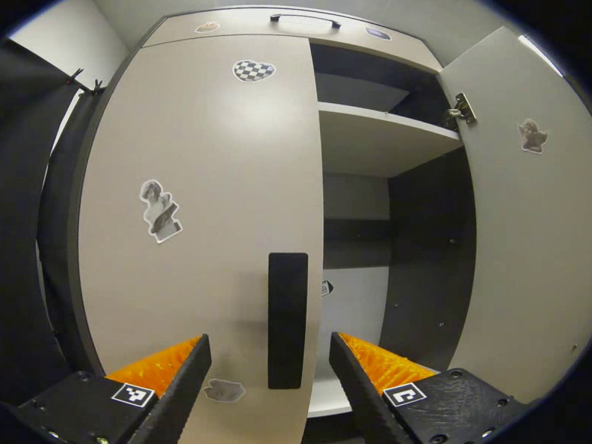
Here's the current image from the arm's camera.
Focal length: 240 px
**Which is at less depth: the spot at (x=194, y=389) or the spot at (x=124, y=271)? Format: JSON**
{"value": "spot at (x=194, y=389)"}

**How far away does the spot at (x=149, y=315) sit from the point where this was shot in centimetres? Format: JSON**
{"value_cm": 18.1}

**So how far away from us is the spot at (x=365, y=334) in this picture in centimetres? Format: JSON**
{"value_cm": 51.5}

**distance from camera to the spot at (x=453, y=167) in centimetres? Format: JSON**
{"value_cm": 32.1}

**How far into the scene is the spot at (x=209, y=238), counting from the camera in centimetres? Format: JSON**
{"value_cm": 19.9}

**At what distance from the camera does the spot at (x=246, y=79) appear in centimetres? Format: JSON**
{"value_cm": 22.2}

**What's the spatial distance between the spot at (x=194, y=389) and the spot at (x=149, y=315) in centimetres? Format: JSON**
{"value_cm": 12.3}

